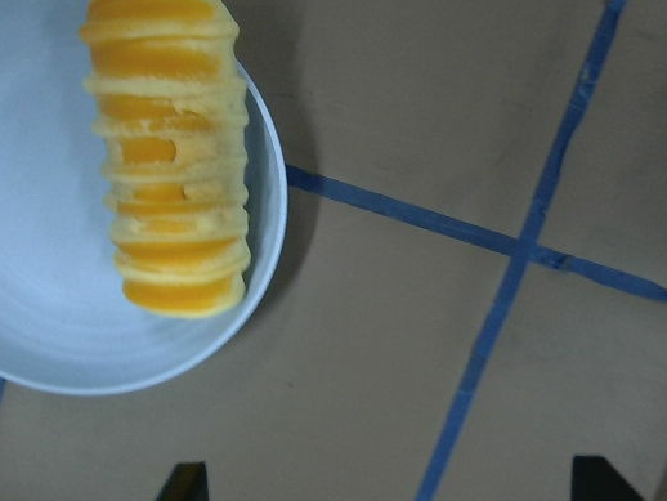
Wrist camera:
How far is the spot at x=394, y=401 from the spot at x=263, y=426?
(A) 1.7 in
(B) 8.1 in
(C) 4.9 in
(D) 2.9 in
D
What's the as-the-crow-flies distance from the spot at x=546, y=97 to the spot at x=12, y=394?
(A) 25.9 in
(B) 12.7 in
B
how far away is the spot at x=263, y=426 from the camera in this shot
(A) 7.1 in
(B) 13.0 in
B
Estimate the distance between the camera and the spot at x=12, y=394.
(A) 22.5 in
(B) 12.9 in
B
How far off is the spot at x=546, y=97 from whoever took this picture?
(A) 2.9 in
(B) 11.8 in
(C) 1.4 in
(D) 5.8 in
B
